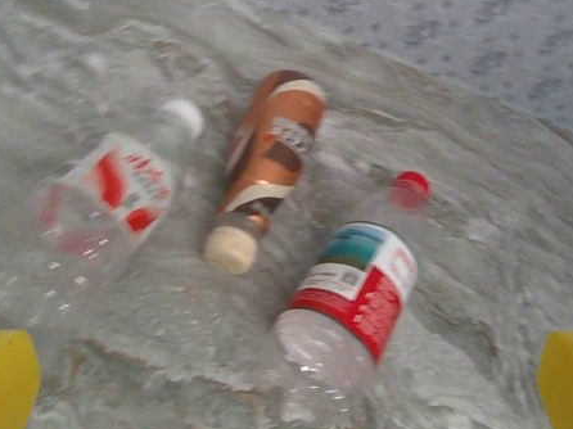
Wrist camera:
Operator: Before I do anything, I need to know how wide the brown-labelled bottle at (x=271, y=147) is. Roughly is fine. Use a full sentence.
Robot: The estimated width of the brown-labelled bottle at (x=271, y=147) is 5 centimetres.
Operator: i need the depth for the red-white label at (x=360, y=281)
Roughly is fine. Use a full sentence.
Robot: Relative to the camera, the red-white label at (x=360, y=281) sits at a depth of 31 centimetres.
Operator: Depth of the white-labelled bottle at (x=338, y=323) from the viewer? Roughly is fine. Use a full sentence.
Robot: Judging by eye, the white-labelled bottle at (x=338, y=323) is 29 centimetres from the camera.
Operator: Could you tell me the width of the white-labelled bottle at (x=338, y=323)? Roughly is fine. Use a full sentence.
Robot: Measured across, the white-labelled bottle at (x=338, y=323) comes to 6 centimetres.
